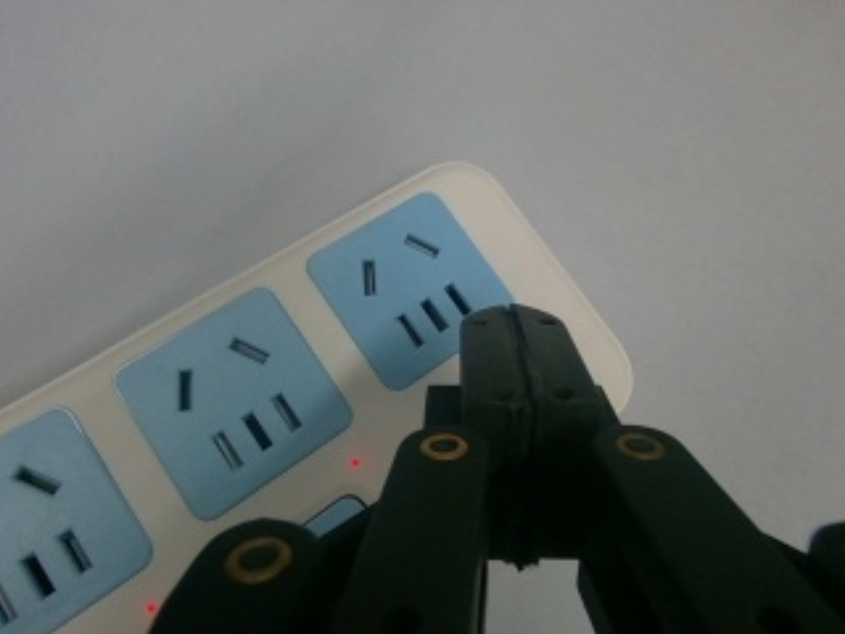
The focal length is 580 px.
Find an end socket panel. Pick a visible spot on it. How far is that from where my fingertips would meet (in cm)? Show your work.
Where the fingertips would meet: pixel (503, 355), depth: about 11.4 cm
End socket panel: pixel (407, 283), depth: about 12.3 cm
Ahead = object depth - fingertip depth = 12.3 - 11.4 = 0.9 cm
Right of the fingertips: about -2.0 cm
Down from the fingertips: about -1.5 cm
Distance = sqrt(ahead^2 + right^2 + down^2) = sqrt(0.9^2 + (-2.0)^2 + (-1.5)^2) = 2.7 cm
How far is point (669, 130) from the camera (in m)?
0.185
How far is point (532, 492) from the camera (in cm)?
7.9
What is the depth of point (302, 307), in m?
0.118
